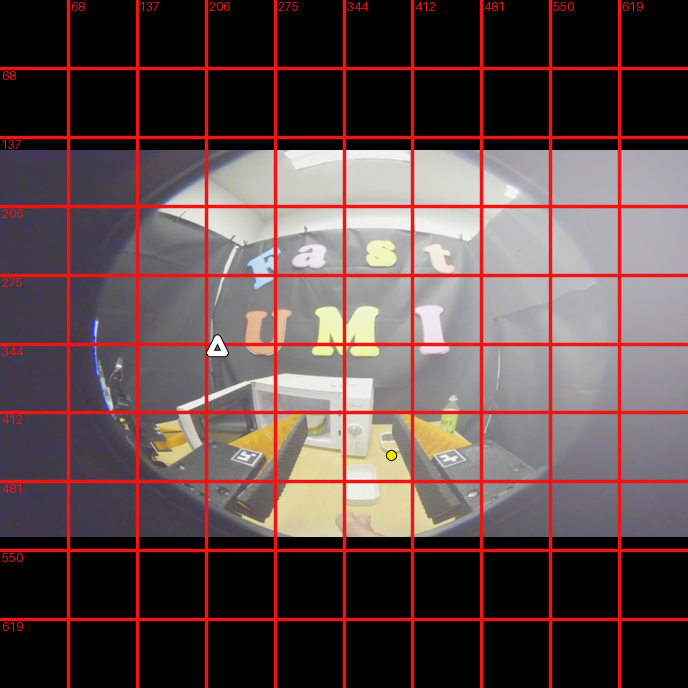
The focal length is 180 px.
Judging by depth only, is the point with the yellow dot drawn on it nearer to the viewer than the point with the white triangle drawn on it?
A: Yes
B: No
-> A
